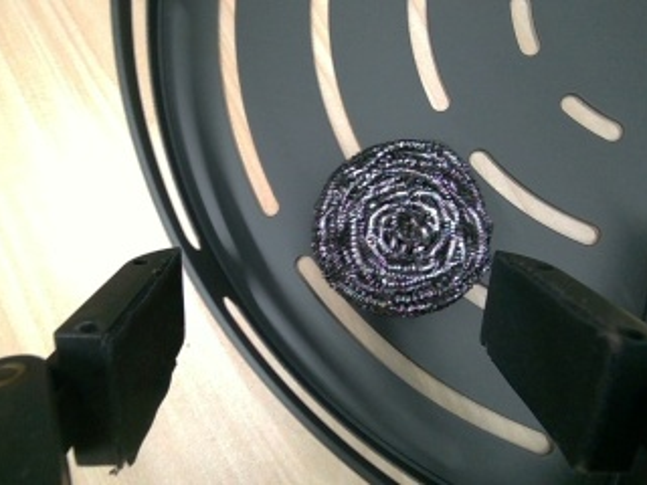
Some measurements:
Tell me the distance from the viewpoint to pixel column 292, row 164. about 18.2 centimetres
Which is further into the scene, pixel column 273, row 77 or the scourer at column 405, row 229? pixel column 273, row 77
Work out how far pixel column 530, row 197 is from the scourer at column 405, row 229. about 6.8 centimetres
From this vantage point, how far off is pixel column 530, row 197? about 17.6 centimetres
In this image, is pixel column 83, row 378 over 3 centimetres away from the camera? yep
